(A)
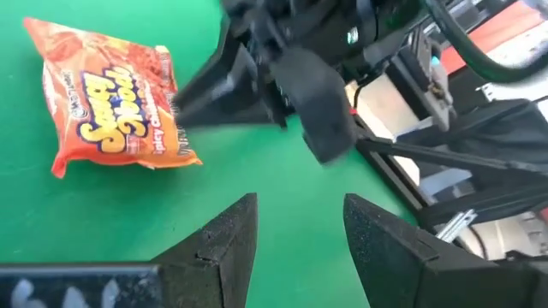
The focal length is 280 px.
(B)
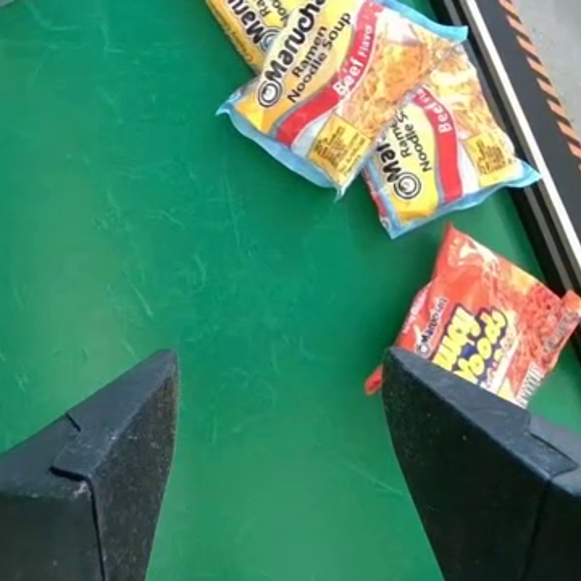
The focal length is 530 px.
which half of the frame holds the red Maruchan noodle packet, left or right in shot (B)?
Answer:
right
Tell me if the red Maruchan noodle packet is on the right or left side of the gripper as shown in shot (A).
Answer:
left
